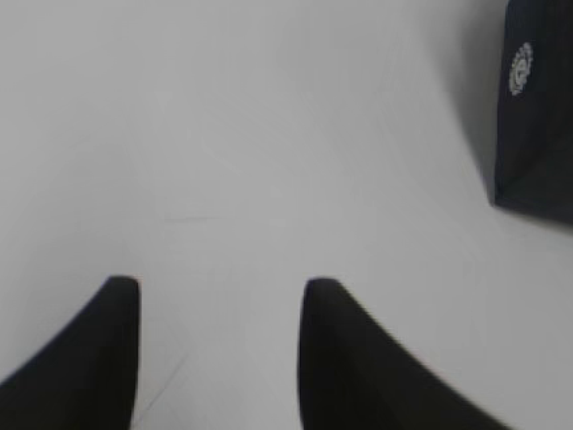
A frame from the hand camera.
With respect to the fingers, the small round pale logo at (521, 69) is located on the right.
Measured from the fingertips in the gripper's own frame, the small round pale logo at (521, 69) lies 0.195 m to the right, 0.036 m down and 0.306 m forward.
